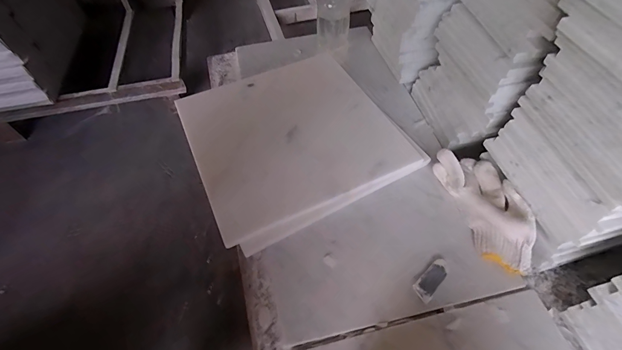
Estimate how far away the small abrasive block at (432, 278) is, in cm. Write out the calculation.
Edge pixels: (446, 261), (418, 296)
True span ≈ 5.5 cm
Span in pixels = √((446 - 418)² + (296 - 261)²) = 45 px
Focal length ≈ 320 px
Depth = focal length · true span / span in pixels = 320 · 5.5 / 45 = 39.1 cm
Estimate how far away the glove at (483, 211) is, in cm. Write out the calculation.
Edge pixels: (446, 148), (516, 273)
True span ≈ 18.6 cm
Span in pixels = √((516 - 446)² + (273 - 148)²) = 143 px
Depth = focal length · true span / span in pixels = 320 · 18.6 / 143 = 41.6 cm
